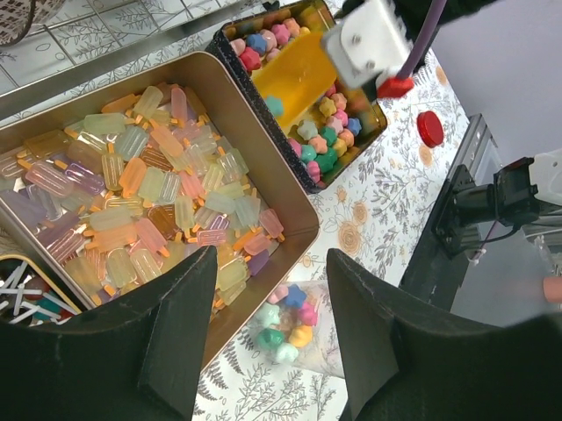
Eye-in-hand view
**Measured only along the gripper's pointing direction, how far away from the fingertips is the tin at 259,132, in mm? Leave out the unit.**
157

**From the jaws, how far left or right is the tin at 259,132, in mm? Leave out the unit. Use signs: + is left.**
12

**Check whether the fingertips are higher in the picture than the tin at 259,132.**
no

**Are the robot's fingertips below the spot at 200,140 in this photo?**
yes

